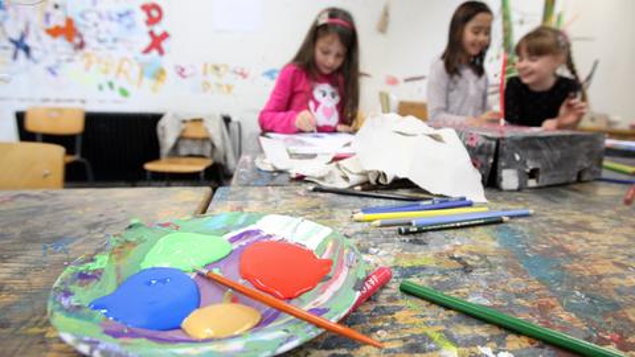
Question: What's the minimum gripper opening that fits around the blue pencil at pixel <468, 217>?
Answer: Somewhere near 6 mm.

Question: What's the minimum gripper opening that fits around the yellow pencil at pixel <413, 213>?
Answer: Somewhere near 8 mm.

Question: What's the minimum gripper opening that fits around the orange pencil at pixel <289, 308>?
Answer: Somewhere near 7 mm.

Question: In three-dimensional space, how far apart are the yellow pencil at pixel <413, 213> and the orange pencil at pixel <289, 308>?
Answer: It comes to 282 mm.

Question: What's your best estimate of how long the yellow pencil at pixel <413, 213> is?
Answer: 167 mm, roughly.

